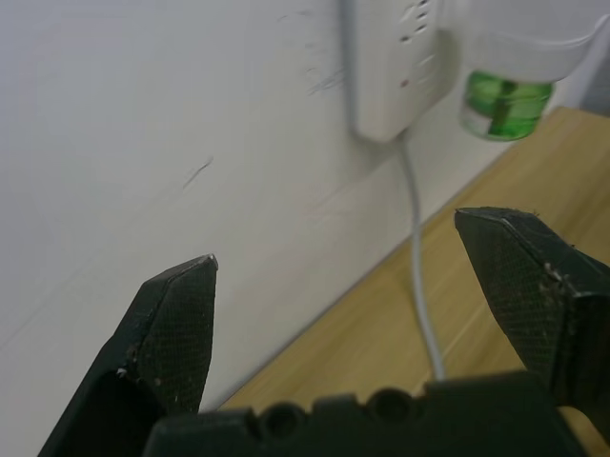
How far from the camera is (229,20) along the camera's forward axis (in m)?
0.168

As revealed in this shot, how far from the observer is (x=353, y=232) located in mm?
337

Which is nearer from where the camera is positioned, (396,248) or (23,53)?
(23,53)

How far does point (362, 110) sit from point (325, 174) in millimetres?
50

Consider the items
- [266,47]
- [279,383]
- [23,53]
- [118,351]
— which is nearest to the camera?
[118,351]

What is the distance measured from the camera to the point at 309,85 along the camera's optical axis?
0.216m

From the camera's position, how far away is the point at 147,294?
7.9cm

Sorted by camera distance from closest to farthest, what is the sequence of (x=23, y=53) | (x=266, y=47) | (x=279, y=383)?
(x=23, y=53)
(x=266, y=47)
(x=279, y=383)

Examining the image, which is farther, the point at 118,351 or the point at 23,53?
the point at 23,53

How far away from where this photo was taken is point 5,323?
170 millimetres

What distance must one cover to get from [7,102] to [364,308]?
290mm

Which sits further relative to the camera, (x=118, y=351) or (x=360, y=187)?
(x=360, y=187)

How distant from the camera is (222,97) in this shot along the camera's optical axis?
185 millimetres

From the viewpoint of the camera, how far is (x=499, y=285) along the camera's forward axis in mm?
83

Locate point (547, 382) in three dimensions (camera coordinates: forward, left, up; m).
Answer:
(0.067, -0.043, -0.028)

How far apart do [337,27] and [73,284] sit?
7.64 inches

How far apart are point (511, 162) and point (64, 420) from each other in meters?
0.526

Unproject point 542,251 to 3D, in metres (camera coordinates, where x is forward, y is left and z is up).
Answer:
(0.071, -0.045, -0.005)

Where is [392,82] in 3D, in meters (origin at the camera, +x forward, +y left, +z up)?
(0.225, -0.051, 0.088)

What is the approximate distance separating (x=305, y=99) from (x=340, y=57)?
3.2 centimetres

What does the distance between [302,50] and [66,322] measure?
18.9cm

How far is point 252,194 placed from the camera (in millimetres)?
229

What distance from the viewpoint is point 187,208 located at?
0.204 metres
